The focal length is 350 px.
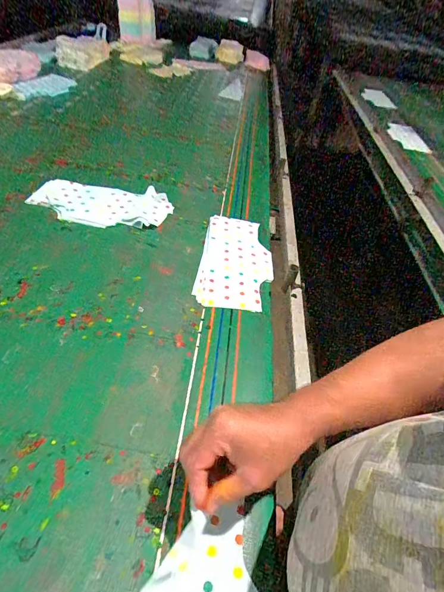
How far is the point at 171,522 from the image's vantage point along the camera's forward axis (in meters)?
0.378

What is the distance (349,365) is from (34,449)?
1.249 ft

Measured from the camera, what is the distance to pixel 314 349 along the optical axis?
1194 mm

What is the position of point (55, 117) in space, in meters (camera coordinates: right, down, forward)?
(-0.642, -0.685, 1.346)

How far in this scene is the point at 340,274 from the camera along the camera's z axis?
43.25 inches

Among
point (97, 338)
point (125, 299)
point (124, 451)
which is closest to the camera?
point (124, 451)

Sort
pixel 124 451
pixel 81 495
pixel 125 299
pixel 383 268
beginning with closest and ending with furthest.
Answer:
1. pixel 81 495
2. pixel 124 451
3. pixel 125 299
4. pixel 383 268

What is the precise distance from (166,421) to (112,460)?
8.0cm

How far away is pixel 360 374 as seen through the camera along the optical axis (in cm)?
38.7

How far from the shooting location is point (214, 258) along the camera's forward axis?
71.8 centimetres

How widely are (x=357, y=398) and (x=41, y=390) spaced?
15.73 inches

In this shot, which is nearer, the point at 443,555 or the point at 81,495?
the point at 443,555

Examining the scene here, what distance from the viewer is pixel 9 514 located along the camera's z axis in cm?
36.3

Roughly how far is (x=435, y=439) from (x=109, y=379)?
1.305ft

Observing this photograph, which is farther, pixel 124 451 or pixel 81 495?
pixel 124 451

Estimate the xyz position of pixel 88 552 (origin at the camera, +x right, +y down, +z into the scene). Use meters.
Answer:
(-0.133, 0.255, 0.349)

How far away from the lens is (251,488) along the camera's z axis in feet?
1.130

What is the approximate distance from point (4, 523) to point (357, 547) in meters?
0.341

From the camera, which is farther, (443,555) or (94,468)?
(94,468)

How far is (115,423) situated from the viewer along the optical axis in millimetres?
450

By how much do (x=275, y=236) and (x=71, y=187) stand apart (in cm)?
50.9

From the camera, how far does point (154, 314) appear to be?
1.930ft

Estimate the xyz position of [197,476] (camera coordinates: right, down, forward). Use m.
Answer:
(-0.024, 0.178, 0.346)
